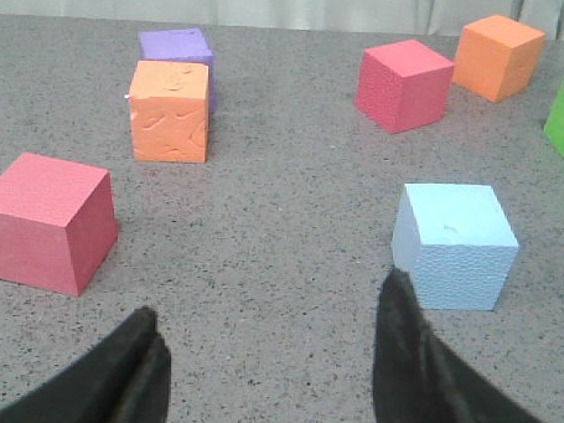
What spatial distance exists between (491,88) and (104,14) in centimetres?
44.9

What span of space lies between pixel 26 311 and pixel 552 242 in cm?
37.3

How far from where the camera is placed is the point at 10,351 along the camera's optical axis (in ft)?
1.17

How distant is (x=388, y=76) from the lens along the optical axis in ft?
1.78

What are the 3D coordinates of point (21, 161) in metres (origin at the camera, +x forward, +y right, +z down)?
(0.396, -0.168, -0.032)

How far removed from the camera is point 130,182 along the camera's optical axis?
48.6 centimetres

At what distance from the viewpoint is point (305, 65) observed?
0.67 metres

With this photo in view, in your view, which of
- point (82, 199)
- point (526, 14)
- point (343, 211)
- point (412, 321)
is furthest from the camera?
point (526, 14)

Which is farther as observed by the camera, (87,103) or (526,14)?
(526,14)

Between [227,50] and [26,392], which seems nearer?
[26,392]

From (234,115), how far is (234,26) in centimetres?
20.5

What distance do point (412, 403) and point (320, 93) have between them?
54.1 cm

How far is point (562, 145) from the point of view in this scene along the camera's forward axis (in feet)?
1.82

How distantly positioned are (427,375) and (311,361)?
0.28m

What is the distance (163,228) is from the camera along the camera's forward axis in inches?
17.57

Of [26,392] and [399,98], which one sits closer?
[26,392]

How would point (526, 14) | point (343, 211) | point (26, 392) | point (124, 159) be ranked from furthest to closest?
point (526, 14), point (124, 159), point (343, 211), point (26, 392)

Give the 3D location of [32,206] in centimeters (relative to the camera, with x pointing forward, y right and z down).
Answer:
(36.4, -14.8, -0.3)

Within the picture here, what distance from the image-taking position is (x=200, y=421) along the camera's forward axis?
0.33 meters

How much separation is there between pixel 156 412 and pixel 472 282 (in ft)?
1.02

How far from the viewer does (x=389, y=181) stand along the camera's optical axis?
1.671 ft

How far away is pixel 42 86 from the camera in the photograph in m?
0.60

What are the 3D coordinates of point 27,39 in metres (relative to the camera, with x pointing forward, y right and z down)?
(0.673, -0.278, -0.189)
